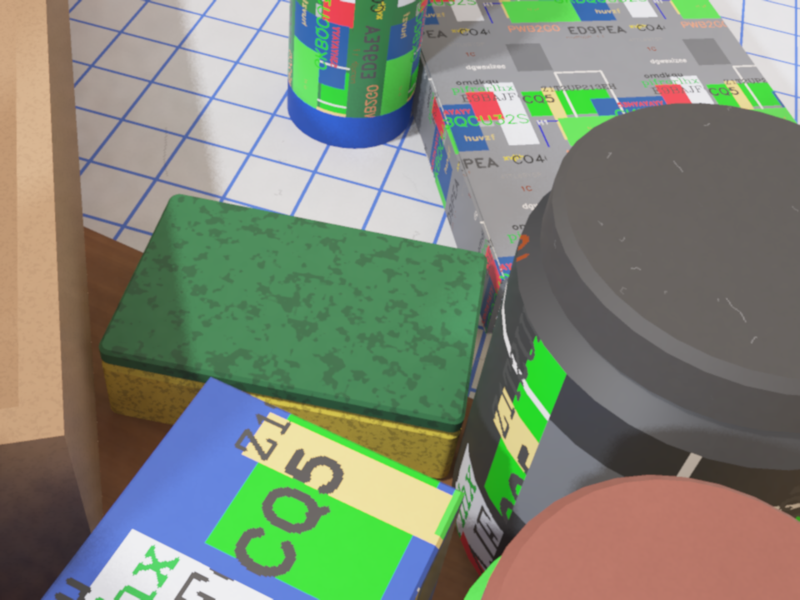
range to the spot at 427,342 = 272 millimetres
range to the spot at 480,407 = 234 millimetres
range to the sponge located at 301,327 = 271 millimetres
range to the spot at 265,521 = 187 millimetres
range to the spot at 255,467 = 194 millimetres
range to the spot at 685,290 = 175 millimetres
